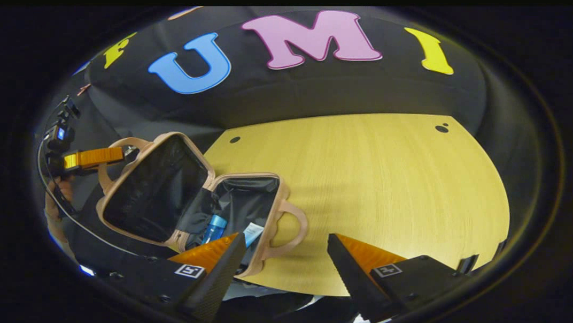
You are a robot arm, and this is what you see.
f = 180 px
Between the surface at 208,181 and the table at 393,191, the nearer to the camera turns out to be the table at 393,191.
The depth at the surface at 253,269 is 248mm.
Measured from the camera, the surface at 200,224 is 368mm away.
The extra depth of the surface at 372,97 over the surface at 225,220 is 185mm.
From the lens, the surface at 237,65 is about 551mm away.
The estimated depth of the surface at 401,115 from the camera is 546mm.
